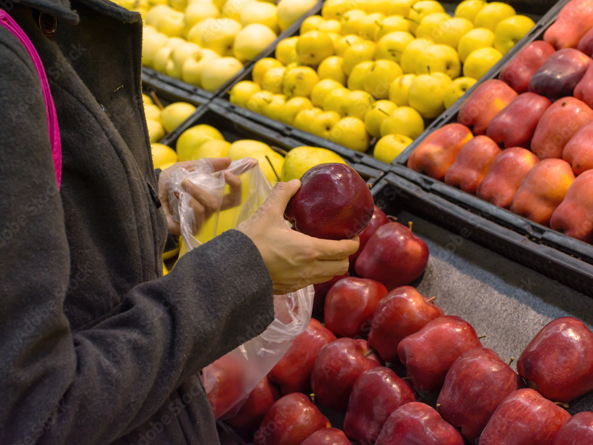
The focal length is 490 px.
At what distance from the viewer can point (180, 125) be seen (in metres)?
3.15

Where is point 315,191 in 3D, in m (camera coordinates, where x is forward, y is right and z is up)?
(1.24, 0.05, 0.08)

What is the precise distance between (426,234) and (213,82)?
201cm

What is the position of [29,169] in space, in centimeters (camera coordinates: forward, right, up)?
(61, -33, 7)

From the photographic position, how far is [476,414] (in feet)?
4.26

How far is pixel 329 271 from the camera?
1.08 metres

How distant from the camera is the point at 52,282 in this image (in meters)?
0.63

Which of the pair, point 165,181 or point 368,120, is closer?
point 165,181

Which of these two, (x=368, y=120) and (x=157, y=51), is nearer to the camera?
(x=368, y=120)

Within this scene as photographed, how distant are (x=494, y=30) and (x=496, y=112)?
74 centimetres

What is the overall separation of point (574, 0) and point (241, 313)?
2.27 m

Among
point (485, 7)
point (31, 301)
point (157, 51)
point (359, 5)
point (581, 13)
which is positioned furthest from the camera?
point (157, 51)

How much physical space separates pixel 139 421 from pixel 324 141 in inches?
75.0

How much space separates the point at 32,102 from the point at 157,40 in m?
3.63

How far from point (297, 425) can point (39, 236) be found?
3.58ft

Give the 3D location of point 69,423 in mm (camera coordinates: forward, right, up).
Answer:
(674, -308, -272)

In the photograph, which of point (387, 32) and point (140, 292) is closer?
point (140, 292)

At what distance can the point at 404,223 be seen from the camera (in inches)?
85.6

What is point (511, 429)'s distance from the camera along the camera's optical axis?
3.89ft

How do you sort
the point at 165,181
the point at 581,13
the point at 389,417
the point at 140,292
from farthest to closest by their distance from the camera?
the point at 581,13 → the point at 165,181 → the point at 389,417 → the point at 140,292

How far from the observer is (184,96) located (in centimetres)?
342

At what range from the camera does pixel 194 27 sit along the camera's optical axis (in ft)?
12.6

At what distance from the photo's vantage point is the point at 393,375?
1.47m
